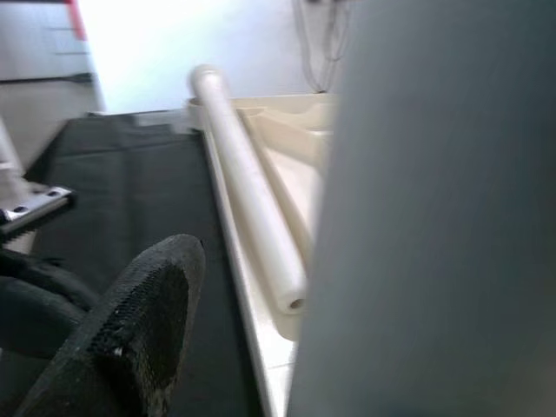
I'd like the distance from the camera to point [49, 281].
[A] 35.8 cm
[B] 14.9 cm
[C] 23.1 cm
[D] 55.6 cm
B
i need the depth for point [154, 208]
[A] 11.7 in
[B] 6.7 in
A
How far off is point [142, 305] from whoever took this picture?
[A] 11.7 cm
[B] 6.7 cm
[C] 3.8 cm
B
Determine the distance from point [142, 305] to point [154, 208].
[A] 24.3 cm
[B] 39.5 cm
A
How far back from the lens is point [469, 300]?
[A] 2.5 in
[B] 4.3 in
A
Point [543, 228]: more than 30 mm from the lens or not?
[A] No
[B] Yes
B
